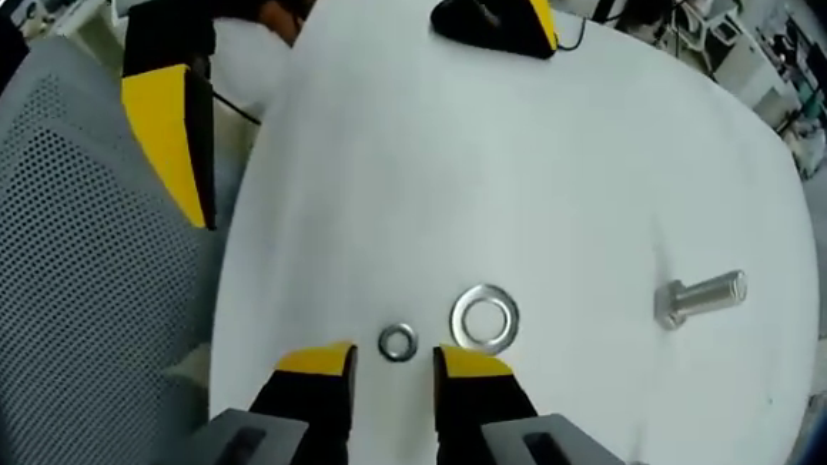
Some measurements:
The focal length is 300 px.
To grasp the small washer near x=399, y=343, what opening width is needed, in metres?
around 0.019 metres
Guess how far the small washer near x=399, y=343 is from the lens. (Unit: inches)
around 5.4 inches
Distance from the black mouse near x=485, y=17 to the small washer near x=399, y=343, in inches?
around 9.4 inches
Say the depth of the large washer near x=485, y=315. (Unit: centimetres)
around 13.9 centimetres
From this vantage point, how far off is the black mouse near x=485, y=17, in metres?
around 0.194 metres
